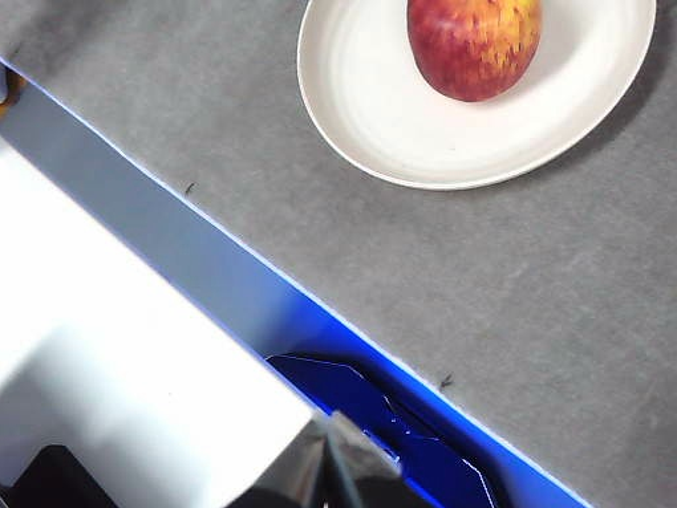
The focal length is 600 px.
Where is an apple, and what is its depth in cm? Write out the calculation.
Position in the image: (474, 47)
Edge pixels: (413, 51), (535, 51)
Size in the image = 535 - 413 = 122 px
Physical size ≈ 6.3 cm
Distance = focal length * physical size / size in the image = 600 * 6.3 / 122 = 31.0 cm
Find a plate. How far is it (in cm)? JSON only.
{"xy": [410, 135], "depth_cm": 36.4}
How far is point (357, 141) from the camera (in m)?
0.369
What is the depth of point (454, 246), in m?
0.344
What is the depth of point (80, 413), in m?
0.396
